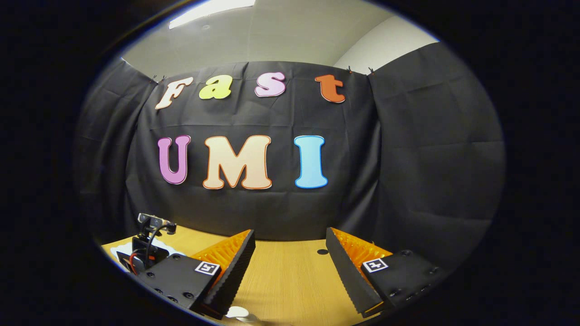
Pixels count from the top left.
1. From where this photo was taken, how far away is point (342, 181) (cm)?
77.6 cm.
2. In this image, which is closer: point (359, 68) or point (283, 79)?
Point (283, 79).
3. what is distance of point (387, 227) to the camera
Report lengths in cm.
66.5 cm.
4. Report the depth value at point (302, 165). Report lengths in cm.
76.6 cm.
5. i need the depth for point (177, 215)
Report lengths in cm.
64.7 cm.
